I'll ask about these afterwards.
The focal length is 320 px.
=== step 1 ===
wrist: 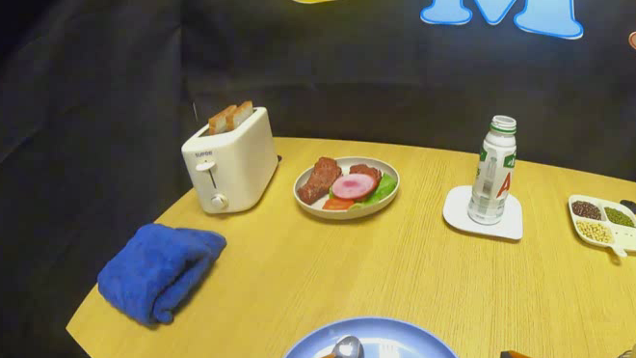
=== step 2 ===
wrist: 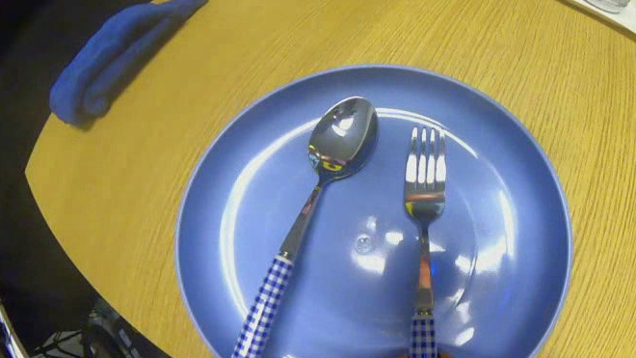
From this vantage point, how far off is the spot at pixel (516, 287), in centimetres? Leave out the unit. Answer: 12.1
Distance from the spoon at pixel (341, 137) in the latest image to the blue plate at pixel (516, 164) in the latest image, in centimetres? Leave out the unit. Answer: 9.4
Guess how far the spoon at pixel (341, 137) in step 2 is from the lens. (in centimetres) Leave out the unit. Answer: 16.8
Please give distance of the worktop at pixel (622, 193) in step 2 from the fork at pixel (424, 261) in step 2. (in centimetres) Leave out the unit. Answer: 14.4
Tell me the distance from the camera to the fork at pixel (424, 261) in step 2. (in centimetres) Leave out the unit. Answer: 14.0
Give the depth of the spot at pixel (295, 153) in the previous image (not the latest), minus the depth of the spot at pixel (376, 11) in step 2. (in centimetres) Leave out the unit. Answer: 64.7
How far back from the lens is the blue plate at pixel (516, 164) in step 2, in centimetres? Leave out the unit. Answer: 14.2
